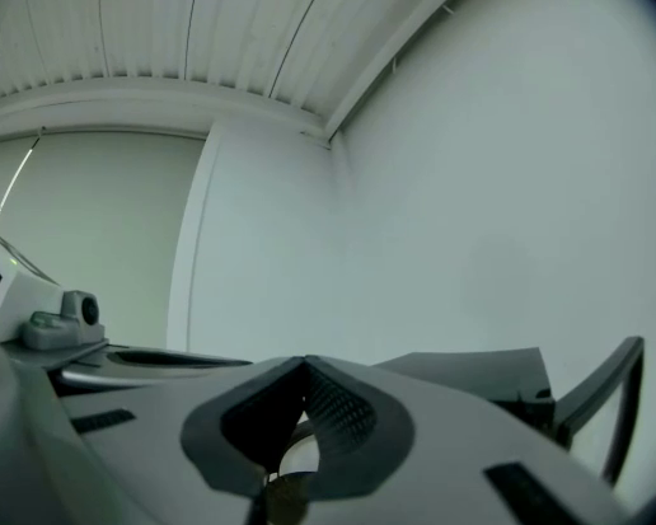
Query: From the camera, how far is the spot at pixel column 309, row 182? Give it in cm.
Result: 135.5 cm
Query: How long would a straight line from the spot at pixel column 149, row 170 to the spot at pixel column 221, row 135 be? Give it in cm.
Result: 64.0 cm
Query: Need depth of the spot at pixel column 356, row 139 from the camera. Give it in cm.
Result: 135.0 cm
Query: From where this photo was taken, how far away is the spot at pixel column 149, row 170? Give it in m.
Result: 1.009 m
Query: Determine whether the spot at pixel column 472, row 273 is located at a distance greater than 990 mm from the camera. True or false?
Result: False
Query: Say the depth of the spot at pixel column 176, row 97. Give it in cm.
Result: 91.1 cm
